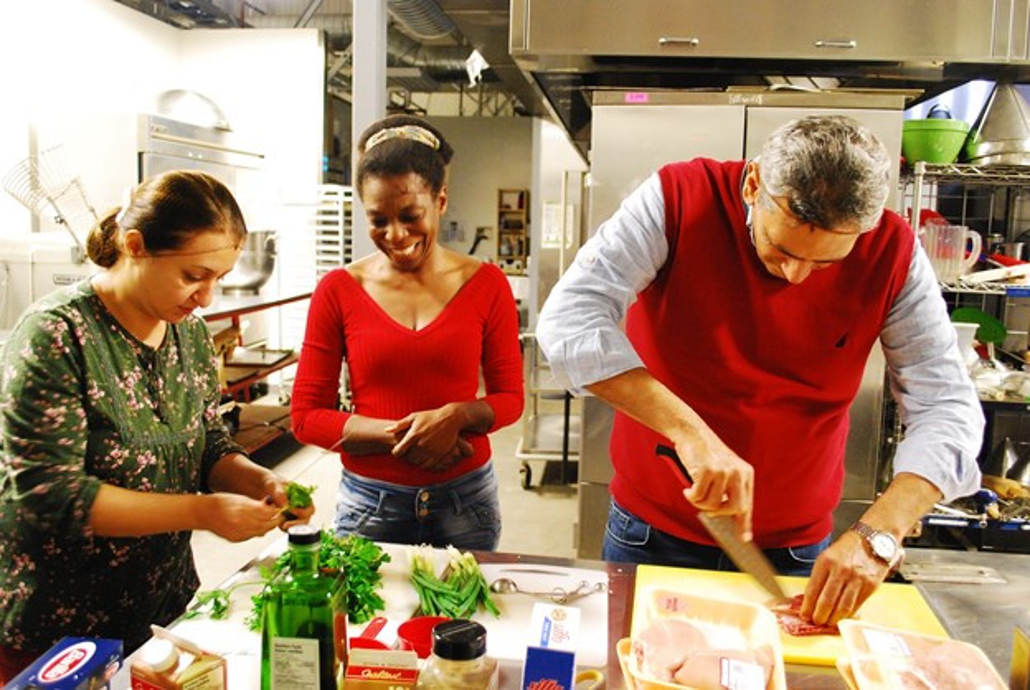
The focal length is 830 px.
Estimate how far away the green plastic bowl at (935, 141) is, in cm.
312.3
